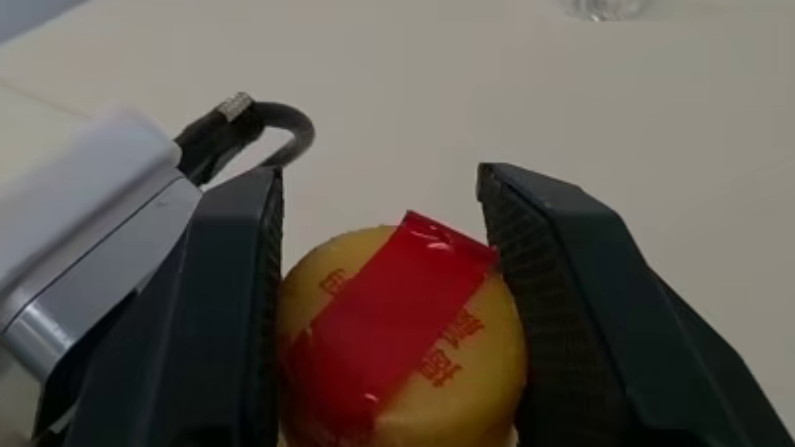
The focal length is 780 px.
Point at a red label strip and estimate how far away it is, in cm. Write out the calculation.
Position in the image: (358, 351)
Edges: (312, 408), (453, 232)
Apparent size = sqrt((453 - 312)^2 + (408 - 232)^2) = 226 px
Physical size: about 2.5 cm
Distance from the camera = focal length * physical size / apparent size = 780 * 2.5 / 226 = 8.6 cm
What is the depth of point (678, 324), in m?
0.065
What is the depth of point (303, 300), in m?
0.082
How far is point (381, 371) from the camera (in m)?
0.077
